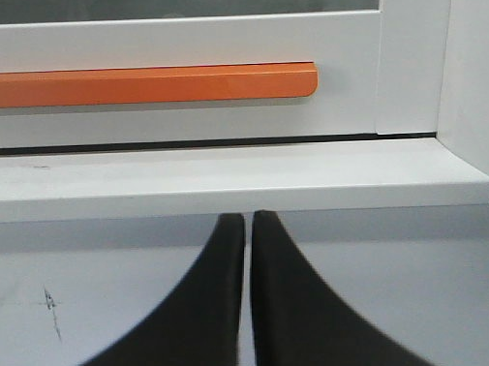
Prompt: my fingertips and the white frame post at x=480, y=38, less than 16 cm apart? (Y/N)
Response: N.

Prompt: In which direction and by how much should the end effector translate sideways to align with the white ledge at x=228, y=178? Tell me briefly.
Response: About 1.3 cm to the left, I think.

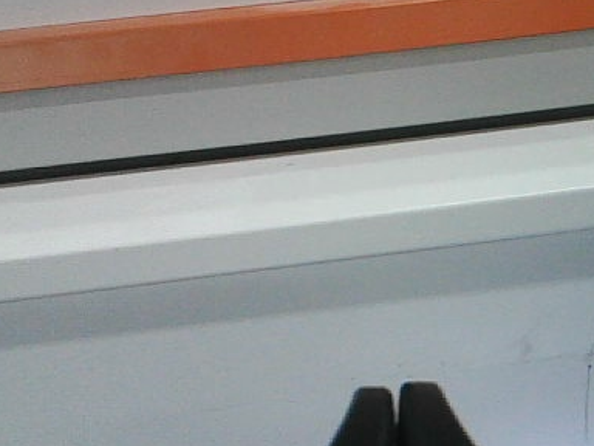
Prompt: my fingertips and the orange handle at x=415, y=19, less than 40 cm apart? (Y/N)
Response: Y.

